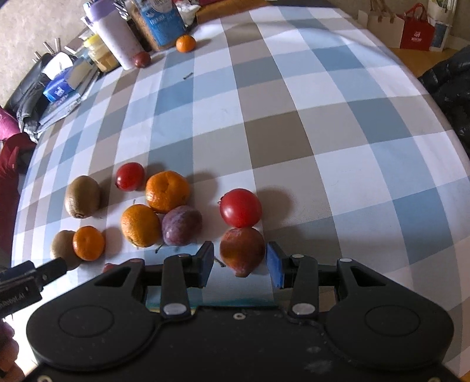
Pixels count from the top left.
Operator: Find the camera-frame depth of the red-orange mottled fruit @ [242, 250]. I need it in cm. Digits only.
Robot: 15.7
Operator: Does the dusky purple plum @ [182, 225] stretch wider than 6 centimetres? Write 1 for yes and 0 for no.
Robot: 0
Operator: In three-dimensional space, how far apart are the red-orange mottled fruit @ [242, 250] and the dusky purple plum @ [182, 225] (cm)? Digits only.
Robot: 5.7
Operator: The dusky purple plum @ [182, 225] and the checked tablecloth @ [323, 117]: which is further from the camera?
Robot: checked tablecloth
